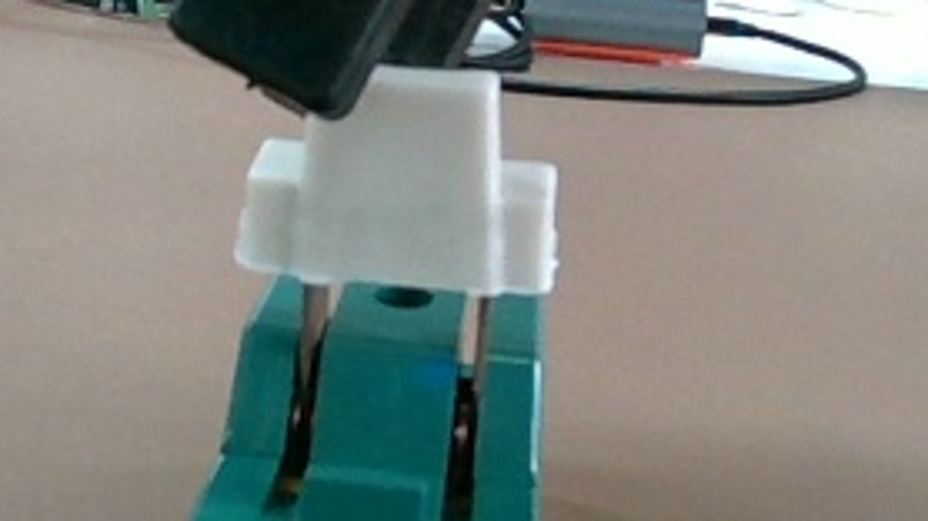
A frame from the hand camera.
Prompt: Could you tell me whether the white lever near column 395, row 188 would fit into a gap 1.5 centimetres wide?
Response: no

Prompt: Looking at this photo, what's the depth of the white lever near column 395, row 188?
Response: Maybe 7 inches.

